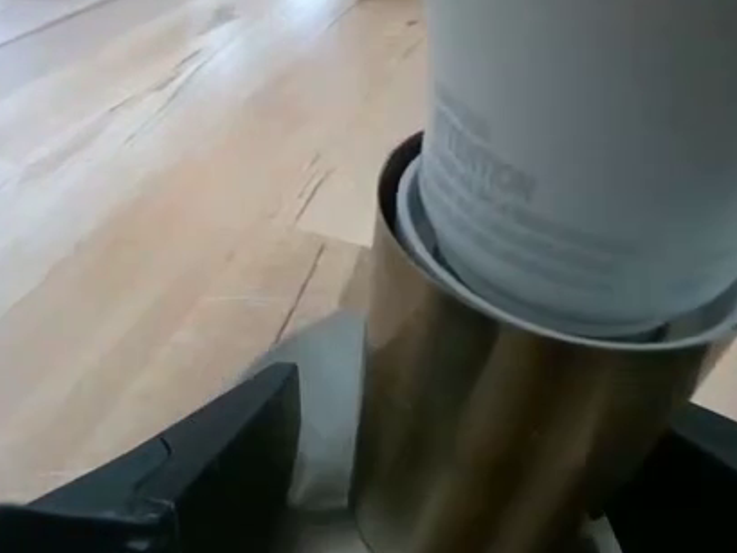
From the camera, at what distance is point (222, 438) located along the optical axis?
0.072m

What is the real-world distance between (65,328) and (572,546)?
0.426 feet

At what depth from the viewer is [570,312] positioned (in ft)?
0.197

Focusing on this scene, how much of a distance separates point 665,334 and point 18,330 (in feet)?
0.495

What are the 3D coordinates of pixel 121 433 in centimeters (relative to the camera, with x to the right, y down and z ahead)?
(-5.4, 3.5, 12.9)

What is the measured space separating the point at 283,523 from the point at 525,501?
0.180 feet

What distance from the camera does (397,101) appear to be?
10.31 inches

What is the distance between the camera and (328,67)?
28.7 cm

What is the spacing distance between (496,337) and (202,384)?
9.8 cm

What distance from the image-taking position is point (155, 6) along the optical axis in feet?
1.133

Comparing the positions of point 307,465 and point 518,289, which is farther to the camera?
point 307,465

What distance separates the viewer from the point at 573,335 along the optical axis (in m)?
0.062

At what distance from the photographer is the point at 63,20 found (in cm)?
32.1

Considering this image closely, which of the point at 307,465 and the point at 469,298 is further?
the point at 307,465

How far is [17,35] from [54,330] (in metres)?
0.224

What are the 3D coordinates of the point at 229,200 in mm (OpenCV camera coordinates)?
(-47, -25, 199)

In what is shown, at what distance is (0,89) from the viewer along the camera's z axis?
0.255 meters

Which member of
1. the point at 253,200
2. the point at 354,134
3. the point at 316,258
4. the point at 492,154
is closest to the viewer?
the point at 492,154

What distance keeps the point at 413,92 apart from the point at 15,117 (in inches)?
6.51

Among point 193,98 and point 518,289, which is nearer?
point 518,289

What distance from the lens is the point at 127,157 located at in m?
0.218

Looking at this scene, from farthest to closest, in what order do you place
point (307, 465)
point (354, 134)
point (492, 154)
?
point (354, 134) > point (307, 465) > point (492, 154)

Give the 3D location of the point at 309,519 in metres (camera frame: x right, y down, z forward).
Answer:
(-0.012, 0.048, 0.114)
